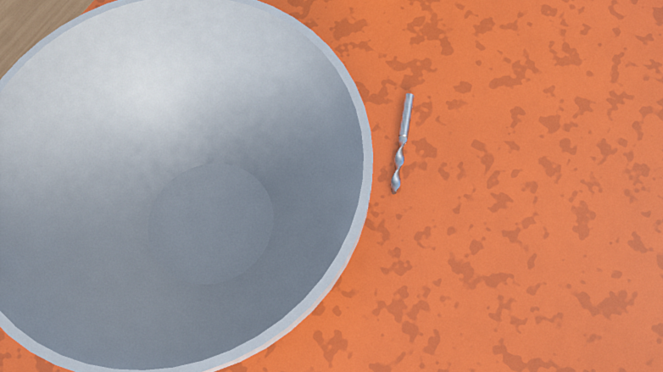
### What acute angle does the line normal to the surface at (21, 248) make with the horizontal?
22 deg

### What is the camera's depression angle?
69 deg

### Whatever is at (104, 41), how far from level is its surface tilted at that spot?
79 deg

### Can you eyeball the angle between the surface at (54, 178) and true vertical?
32 deg

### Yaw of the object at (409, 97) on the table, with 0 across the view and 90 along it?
79 deg

